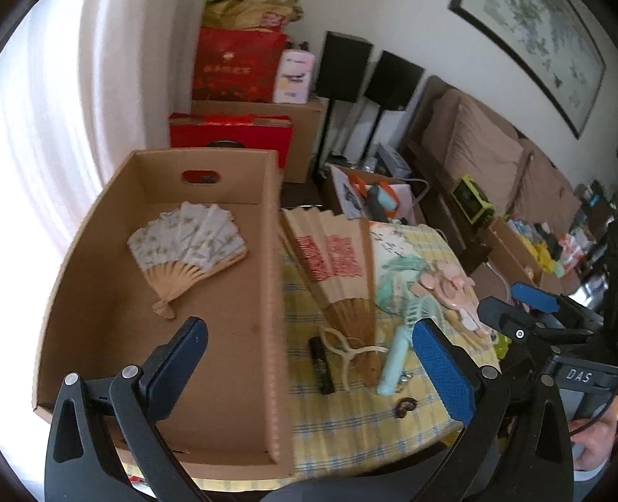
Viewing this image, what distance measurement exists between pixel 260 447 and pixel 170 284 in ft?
0.73

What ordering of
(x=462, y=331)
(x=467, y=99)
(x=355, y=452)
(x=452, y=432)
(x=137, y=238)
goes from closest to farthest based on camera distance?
(x=355, y=452), (x=452, y=432), (x=137, y=238), (x=462, y=331), (x=467, y=99)

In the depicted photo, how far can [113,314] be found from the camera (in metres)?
0.23

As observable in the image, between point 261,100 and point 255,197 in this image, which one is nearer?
point 255,197

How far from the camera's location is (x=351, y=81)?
0.62 metres

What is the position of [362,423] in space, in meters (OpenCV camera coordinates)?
(0.062, 0.202, 0.229)

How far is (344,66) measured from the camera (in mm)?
570

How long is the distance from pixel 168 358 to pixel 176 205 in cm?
36.2

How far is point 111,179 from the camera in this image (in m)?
0.24

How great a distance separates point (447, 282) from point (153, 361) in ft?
1.46

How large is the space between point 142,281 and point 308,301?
23.3 centimetres

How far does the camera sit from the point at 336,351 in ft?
0.93

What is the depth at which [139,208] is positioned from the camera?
0.32m

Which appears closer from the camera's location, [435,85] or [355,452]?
[355,452]

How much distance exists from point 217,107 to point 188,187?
0.31 metres

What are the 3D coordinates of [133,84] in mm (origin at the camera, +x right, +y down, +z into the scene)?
(-225, -212, 196)

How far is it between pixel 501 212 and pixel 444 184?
1.824ft

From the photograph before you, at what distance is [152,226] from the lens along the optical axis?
12.96 inches

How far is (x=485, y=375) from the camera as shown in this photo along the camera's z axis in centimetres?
5.8

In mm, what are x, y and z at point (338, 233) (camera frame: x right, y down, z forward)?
(49, -29, 395)

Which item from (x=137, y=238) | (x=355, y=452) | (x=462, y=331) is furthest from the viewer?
(x=462, y=331)

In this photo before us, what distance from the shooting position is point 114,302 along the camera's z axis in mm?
241
